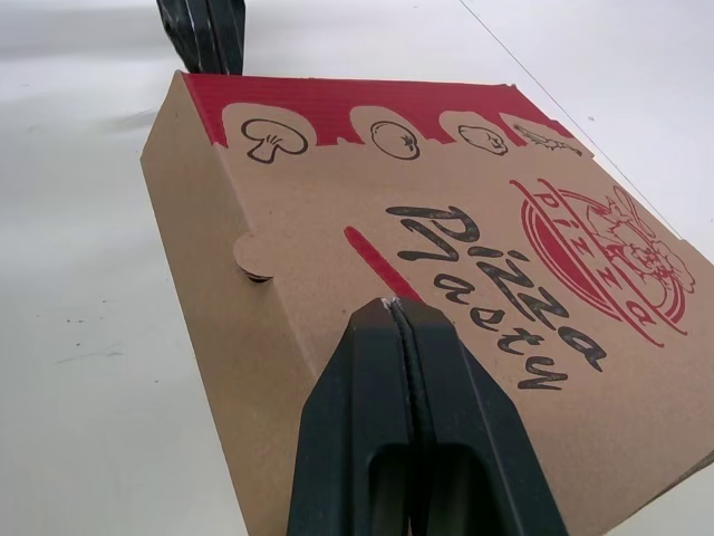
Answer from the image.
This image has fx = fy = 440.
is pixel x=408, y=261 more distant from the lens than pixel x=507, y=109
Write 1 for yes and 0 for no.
0
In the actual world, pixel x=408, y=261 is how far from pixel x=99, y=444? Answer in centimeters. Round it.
12 centimetres
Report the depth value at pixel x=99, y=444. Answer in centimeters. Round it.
15 centimetres
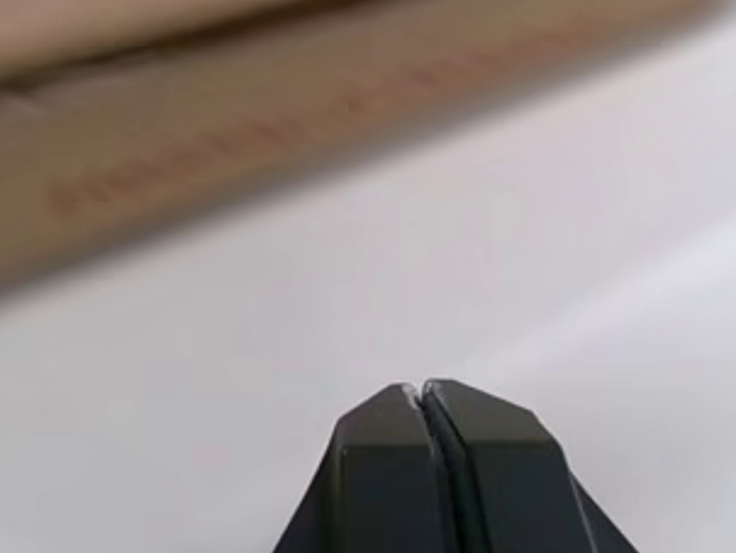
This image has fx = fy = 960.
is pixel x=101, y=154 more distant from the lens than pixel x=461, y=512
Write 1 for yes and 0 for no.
1
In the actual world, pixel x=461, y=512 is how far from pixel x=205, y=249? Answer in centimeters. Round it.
10 centimetres
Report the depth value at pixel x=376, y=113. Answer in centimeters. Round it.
15 centimetres
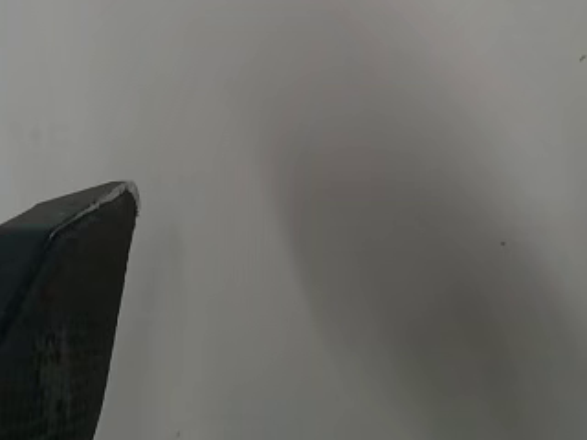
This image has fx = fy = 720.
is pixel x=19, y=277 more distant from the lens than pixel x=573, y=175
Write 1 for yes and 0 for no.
0
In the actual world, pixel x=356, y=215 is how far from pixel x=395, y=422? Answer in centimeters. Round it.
3 centimetres
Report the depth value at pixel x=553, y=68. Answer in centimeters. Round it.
11 centimetres
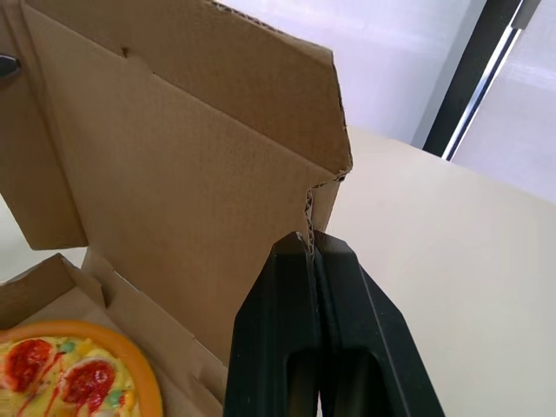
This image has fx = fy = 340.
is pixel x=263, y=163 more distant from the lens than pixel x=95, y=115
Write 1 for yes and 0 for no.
0
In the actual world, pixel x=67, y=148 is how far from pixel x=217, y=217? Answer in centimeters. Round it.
12 centimetres
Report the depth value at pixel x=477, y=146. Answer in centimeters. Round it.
67 centimetres
